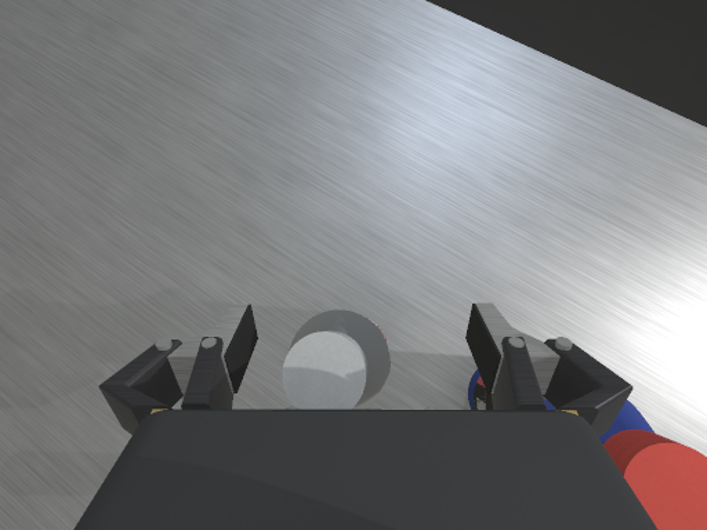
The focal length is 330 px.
[request] What's the 3D distance the surface at x=420, y=377 to the bottle at x=337, y=363? A rough figure will do.
[reply] About 14 cm.
[request] What's the 3D distance the surface at x=50, y=376 to the surface at x=612, y=54? A rough figure will do.
[reply] About 134 cm.
[request] What's the 3D distance the surface at x=73, y=105 to the surface at x=93, y=239? A rough figure will do.
[reply] About 13 cm.
[request] What's the 3D distance the surface at x=145, y=305 to the surface at x=296, y=229? A rough figure will do.
[reply] About 13 cm.
[request] From where the camera is, is the bottle at x=337, y=363 the more distant one compared to the surface at x=612, y=54?
[reply] No.
[request] What's the distance from my viewpoint to the surface at x=296, y=229? A rough figure will do.
[reply] About 27 cm.
[request] How much distance separates the camera from the surface at x=50, y=376? A rough figure will do.
[reply] About 26 cm.
[request] which is nearer, the surface at x=420, y=377 or the surface at x=93, y=239
[reply] The surface at x=420, y=377.
